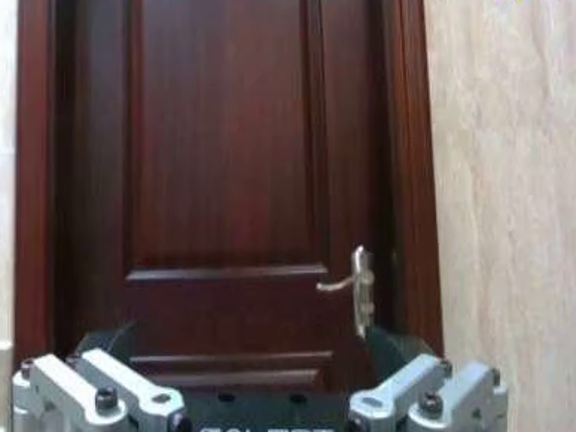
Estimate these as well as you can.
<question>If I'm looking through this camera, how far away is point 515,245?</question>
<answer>97.5 cm</answer>
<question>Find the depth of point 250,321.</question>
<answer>101.6 cm</answer>
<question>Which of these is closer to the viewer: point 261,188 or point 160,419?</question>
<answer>Point 160,419</answer>
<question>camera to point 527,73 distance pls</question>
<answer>99.7 cm</answer>
